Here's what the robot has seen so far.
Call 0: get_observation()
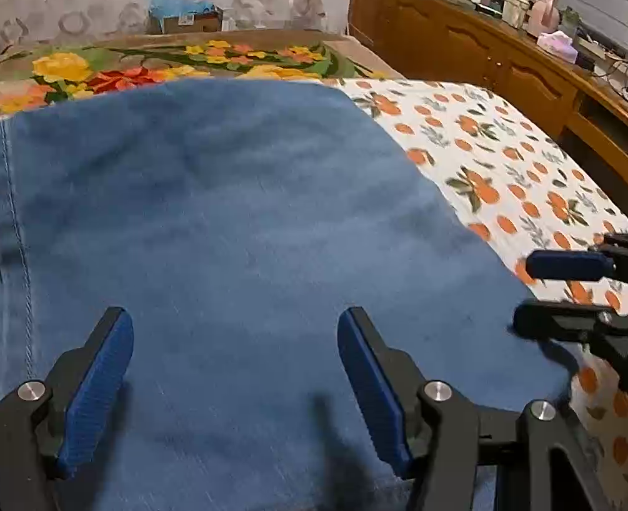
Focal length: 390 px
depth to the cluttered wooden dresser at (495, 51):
126.3 cm
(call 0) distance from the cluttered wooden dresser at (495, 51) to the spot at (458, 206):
138.3 cm
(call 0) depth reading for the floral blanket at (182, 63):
99.0 cm
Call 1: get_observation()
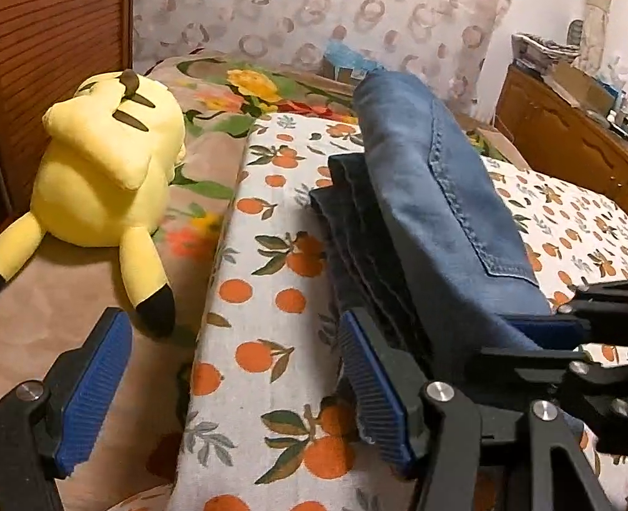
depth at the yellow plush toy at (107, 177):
45.1 cm
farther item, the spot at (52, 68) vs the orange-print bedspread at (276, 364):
The spot at (52, 68)
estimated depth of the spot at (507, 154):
135.4 cm
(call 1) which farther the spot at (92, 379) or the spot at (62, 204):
The spot at (62, 204)
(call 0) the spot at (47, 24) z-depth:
129.4 cm
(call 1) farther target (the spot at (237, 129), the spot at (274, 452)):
The spot at (237, 129)
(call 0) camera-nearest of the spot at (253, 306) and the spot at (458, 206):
The spot at (253, 306)
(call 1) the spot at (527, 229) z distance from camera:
38.8 cm
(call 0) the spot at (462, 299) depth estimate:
18.5 cm
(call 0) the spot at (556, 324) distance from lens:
16.6 cm
